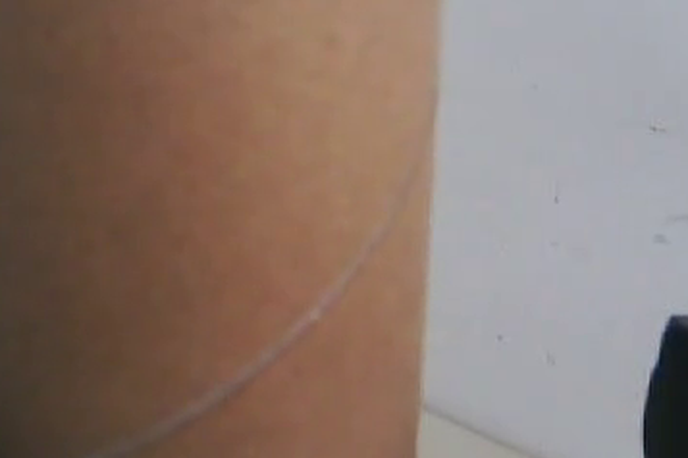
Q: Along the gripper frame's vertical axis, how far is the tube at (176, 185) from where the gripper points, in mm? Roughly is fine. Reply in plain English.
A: Aligning the fingers with the tube at (176, 185), as seen in the wrist camera, takes a vertical move of 45 millimetres up.
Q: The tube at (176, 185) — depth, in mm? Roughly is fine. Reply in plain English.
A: Relative to the camera, the tube at (176, 185) sits at a depth of 67 millimetres.
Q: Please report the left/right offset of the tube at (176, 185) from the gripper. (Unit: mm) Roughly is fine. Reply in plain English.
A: Relative to the jaws, the side-to-side position of the tube at (176, 185) is 9 millimetres to the left.
